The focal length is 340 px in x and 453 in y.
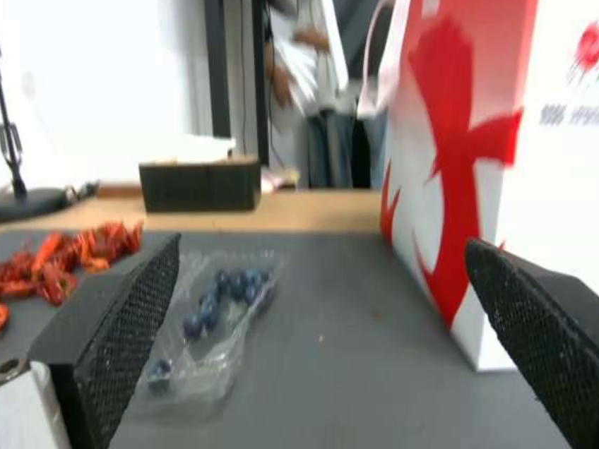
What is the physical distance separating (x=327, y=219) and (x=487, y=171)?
384mm

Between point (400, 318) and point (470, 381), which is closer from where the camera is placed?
point (470, 381)

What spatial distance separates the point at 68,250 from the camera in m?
0.467

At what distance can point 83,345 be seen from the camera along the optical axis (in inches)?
2.71

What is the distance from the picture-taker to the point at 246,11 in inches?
50.47

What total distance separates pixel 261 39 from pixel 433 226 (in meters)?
1.168

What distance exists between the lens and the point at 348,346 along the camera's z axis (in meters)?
0.321

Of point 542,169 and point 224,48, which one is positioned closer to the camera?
point 542,169

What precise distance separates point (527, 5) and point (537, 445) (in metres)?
0.221

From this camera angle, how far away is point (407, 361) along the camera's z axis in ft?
0.991

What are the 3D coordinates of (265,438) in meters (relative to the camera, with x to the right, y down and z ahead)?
(-0.024, 0.114, 0.240)

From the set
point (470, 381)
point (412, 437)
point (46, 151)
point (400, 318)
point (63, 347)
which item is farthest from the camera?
point (46, 151)

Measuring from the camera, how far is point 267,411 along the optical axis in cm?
25.9

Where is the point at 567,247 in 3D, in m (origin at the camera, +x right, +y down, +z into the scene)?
(0.210, 0.014, 0.269)

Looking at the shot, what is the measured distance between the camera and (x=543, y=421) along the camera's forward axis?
246 mm

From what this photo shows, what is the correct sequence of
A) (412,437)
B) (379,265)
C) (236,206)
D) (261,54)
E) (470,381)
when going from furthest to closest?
(261,54) → (236,206) → (379,265) → (470,381) → (412,437)

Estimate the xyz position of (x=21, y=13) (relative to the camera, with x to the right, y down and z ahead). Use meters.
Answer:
(-0.652, -0.372, 0.785)

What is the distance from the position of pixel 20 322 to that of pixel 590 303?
0.476 meters

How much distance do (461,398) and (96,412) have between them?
0.267m

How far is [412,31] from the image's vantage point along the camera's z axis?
347mm

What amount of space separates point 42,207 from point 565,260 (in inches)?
34.09

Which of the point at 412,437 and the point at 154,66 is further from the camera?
the point at 154,66

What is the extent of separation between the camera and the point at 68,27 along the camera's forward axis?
78.3 centimetres
